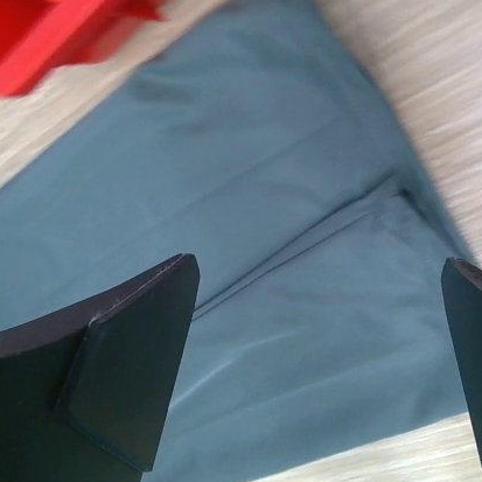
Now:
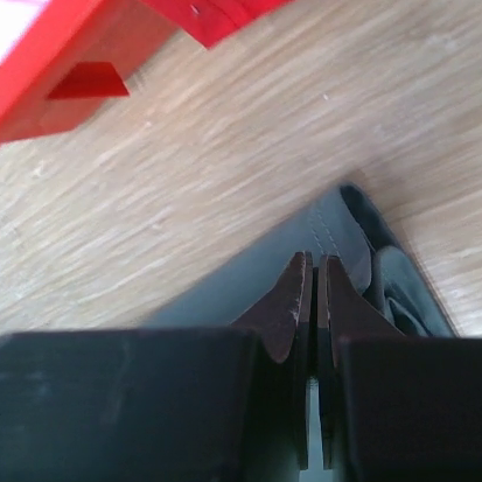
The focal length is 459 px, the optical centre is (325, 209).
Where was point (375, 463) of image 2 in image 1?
on the gripper
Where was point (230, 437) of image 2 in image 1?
on the gripper
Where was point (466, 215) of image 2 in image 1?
[441, 97]
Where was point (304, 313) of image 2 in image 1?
on the gripper
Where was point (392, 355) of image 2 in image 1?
on the gripper
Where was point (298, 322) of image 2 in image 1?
on the gripper
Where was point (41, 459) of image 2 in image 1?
on the gripper
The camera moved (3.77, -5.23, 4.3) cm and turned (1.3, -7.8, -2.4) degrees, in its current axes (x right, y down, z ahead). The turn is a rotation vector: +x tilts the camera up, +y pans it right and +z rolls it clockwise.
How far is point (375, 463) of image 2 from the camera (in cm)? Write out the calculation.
In image 1: it moves with the camera, so can't triangulate
Depth ≈ 2.9 cm
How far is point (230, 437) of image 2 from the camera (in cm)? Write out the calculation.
In image 1: it moves with the camera, so can't triangulate
Depth ≈ 3.3 cm
